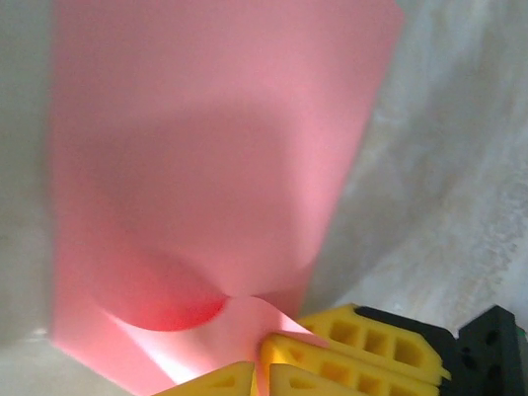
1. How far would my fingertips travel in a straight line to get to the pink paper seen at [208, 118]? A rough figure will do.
0.07 m
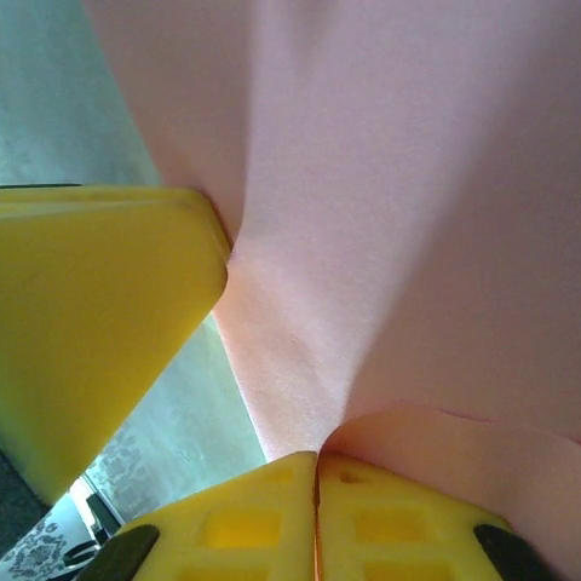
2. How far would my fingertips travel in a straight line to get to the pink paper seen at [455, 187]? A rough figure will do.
0.06 m
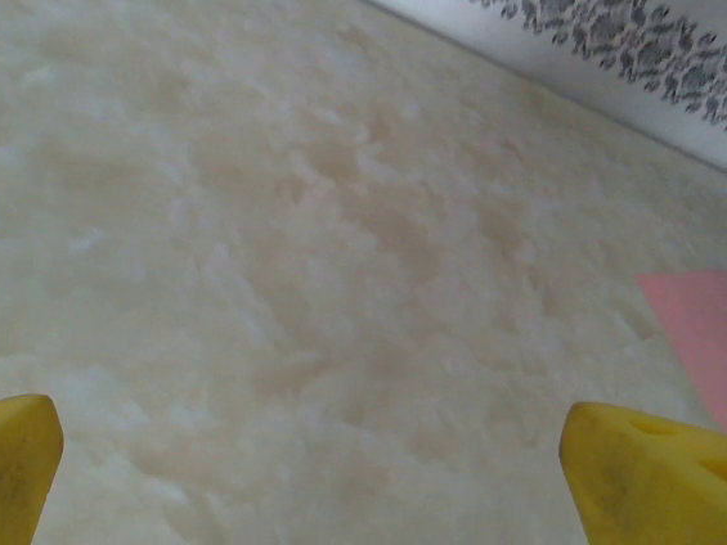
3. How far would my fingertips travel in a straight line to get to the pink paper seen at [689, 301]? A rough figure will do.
0.45 m
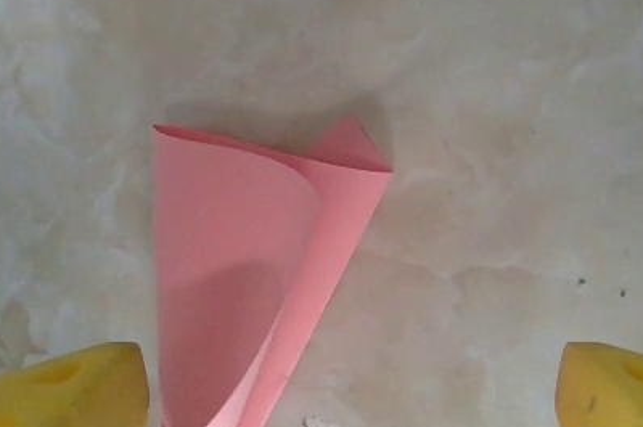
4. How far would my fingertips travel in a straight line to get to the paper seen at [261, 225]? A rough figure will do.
0.08 m
